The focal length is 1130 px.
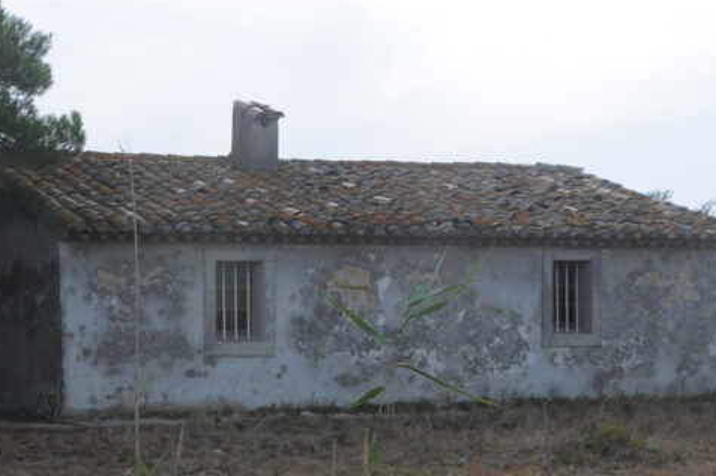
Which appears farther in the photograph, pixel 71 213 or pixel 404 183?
pixel 404 183

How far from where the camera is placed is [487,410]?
14.4 m

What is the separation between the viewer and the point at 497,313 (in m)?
15.5

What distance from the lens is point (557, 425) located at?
12.6m

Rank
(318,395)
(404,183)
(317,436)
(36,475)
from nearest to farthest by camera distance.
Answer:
(36,475), (317,436), (318,395), (404,183)

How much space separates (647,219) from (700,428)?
4636 millimetres

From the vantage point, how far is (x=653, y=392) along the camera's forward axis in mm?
16591

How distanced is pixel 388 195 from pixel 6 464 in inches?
305

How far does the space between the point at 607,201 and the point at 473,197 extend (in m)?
2.16

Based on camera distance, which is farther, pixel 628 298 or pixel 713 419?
pixel 628 298

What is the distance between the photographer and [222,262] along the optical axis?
1398cm

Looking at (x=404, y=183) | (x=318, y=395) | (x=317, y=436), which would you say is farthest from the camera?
(x=404, y=183)

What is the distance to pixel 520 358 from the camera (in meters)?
15.6

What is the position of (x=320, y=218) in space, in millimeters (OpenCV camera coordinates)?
(-487, -242, 14490)

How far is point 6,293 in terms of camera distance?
1462cm

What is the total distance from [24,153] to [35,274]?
4.83 ft

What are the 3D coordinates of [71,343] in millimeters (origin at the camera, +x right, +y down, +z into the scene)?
(-3309, 1209, 12802)

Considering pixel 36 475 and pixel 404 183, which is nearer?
pixel 36 475

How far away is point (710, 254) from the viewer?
17.3m

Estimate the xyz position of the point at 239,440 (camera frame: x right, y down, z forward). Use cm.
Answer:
(-121, 207, 1145)

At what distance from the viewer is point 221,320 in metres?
13.9

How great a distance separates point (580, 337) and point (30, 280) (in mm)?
7507

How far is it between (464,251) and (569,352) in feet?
6.80
